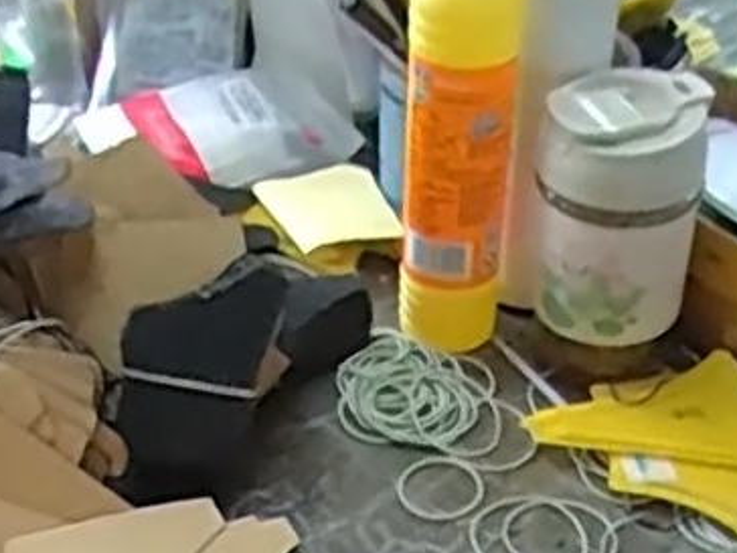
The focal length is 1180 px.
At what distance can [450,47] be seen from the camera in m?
0.570

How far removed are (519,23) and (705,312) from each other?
0.183m

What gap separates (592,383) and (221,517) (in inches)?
8.26

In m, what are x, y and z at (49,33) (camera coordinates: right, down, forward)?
(-0.228, -0.173, 0.887)

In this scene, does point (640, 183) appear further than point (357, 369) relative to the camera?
No

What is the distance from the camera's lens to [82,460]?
528 mm

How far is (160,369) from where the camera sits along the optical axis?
1.820 feet

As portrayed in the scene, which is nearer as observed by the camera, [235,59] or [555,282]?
[555,282]

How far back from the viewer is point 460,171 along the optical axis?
0.589 m

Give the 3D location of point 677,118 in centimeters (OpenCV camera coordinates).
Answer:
(14.6, -7.5, 55.9)

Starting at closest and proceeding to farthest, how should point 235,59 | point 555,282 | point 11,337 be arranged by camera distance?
point 11,337, point 555,282, point 235,59

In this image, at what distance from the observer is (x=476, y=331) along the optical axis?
65.6cm

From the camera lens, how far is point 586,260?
1.896 ft

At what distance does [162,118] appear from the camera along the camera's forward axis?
0.788 m

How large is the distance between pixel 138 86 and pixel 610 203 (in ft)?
1.321

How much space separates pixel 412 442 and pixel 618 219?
6.00 inches

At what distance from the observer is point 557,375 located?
0.635m

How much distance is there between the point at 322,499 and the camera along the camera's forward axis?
568mm

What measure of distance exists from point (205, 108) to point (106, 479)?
325 millimetres

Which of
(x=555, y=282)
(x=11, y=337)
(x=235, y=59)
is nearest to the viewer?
(x=11, y=337)

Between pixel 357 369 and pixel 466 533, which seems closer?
pixel 466 533

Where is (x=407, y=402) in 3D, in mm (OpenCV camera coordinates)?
(21, 65, 616)

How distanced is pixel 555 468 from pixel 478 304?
11.0cm
